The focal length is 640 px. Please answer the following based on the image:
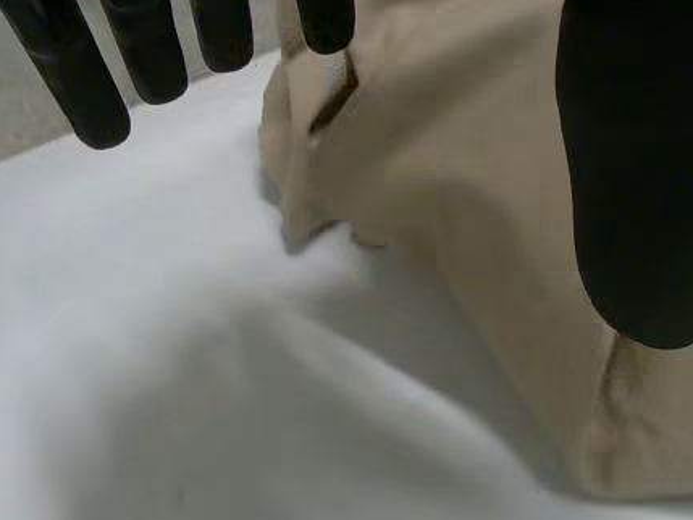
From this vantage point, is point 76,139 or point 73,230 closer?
point 73,230

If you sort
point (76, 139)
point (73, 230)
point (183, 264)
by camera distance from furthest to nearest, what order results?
point (76, 139) > point (73, 230) > point (183, 264)

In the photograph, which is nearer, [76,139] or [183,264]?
[183,264]

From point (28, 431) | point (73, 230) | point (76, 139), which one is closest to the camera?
point (28, 431)

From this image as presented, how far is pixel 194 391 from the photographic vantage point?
7.64 inches

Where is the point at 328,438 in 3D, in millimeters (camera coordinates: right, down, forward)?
(-5, 46, 166)

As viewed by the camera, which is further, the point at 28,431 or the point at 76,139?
the point at 76,139

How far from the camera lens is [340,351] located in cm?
19.7

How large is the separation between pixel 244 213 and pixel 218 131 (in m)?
0.161

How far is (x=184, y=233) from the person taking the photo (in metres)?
0.300

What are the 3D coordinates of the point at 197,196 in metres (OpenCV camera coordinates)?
(-0.080, -0.034, 0.340)

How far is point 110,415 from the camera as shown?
19.3 cm

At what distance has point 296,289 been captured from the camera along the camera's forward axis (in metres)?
0.233

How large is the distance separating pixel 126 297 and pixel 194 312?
0.040 meters

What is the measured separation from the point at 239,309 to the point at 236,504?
3.47 inches

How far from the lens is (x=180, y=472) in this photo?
16.5 centimetres

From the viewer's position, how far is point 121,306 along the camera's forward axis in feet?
0.828

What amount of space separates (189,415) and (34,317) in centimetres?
11.7

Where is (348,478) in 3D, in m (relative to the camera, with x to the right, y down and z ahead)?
(0.000, 0.052, 0.152)

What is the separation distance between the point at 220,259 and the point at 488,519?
0.537ft

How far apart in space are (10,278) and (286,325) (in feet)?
0.559

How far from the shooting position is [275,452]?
0.165 meters

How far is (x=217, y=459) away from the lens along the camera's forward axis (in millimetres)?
166
